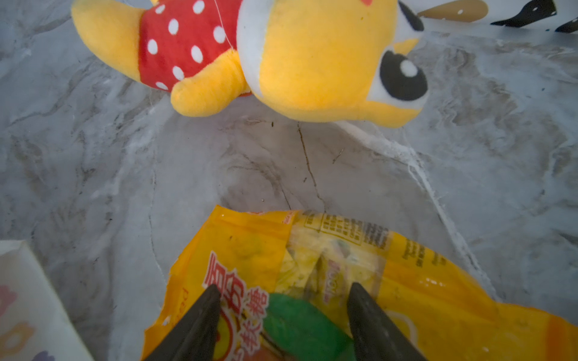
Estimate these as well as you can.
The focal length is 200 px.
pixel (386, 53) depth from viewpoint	10 centimeters.
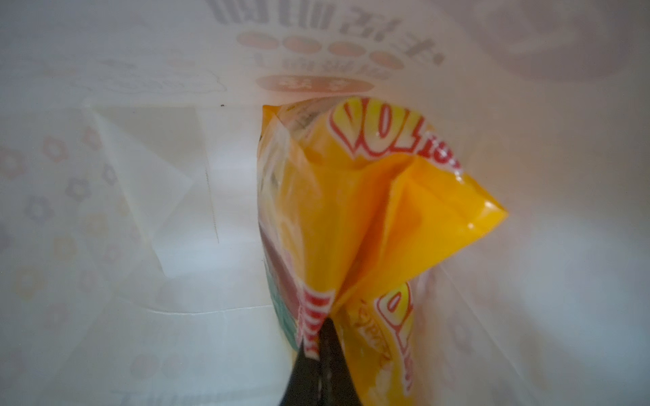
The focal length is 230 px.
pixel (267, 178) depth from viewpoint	11 centimeters.
